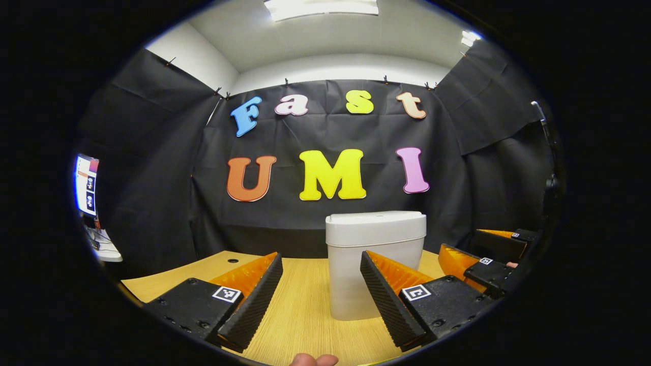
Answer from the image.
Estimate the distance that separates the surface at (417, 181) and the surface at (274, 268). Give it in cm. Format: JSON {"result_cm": 81.5}
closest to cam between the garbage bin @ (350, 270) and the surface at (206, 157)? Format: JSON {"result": "garbage bin @ (350, 270)"}
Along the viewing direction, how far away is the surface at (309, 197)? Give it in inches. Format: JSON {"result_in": 31.2}
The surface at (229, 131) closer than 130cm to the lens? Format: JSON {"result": true}
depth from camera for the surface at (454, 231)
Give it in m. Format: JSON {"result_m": 0.644}
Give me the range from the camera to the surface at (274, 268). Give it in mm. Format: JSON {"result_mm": 115}
